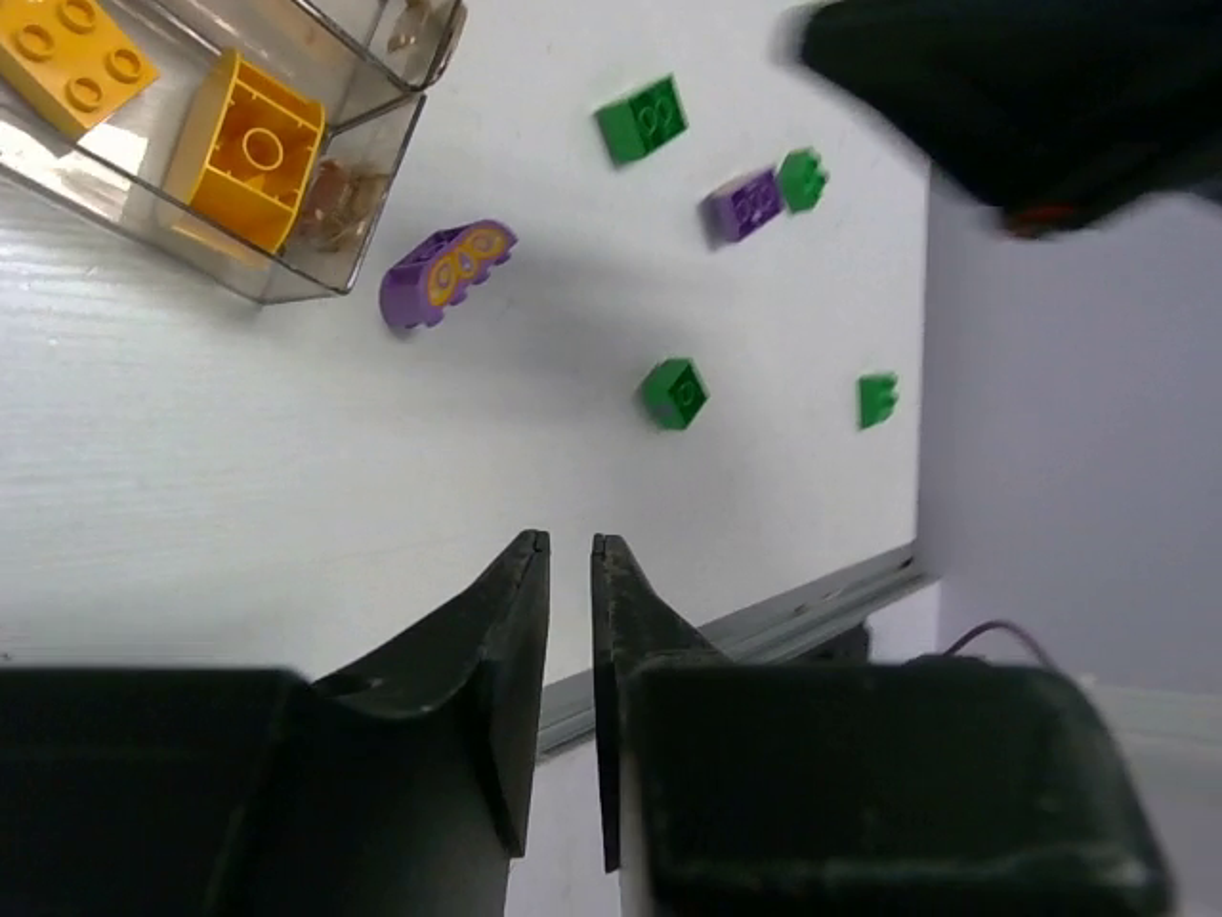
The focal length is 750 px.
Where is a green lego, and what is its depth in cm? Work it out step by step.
Position in the image: (646, 119)
Opposite edges: (631, 95), (656, 147)
Span in pixels = √((656 − 631)² + (147 − 95)²) = 58 px
Actual span ≈ 3.0 cm
Distance from the camera = focal length × actual span / span in pixels = 750 × 3.0 / 58 = 38.8 cm
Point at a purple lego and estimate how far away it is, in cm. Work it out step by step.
Position in the image: (430, 277)
Opposite edges: (387, 319), (497, 222)
Span in pixels = √((497 − 387)² + (319 − 222)²) = 147 px
Actual span ≈ 6.4 cm
Distance from the camera = focal length × actual span / span in pixels = 750 × 6.4 / 147 = 32.7 cm
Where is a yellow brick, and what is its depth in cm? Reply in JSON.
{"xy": [73, 65], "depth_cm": 22.4}
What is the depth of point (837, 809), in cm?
3.0
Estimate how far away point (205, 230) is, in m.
0.232
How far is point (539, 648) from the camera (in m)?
0.131
